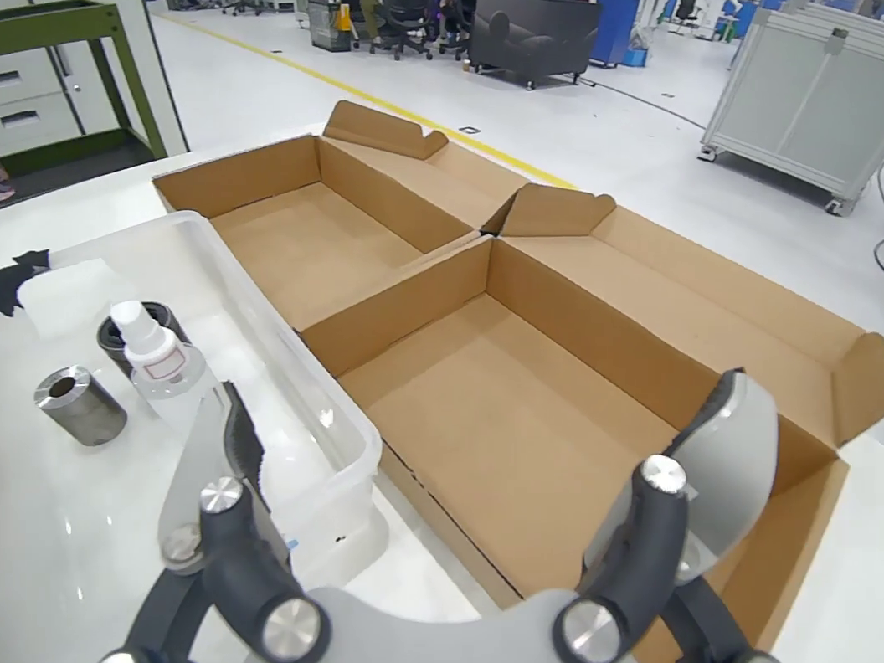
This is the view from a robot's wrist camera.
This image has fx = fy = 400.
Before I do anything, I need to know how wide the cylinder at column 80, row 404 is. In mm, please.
About 39 mm across.

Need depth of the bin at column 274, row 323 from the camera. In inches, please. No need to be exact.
I'd say 10 in.

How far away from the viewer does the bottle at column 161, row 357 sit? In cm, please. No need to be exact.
Maybe 22 cm.

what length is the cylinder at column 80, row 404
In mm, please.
Maybe 63 mm.

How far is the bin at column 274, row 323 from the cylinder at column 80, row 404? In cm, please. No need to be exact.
Approximately 16 cm.

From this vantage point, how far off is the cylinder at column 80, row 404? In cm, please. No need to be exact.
The cylinder at column 80, row 404 sits about 27 cm away.

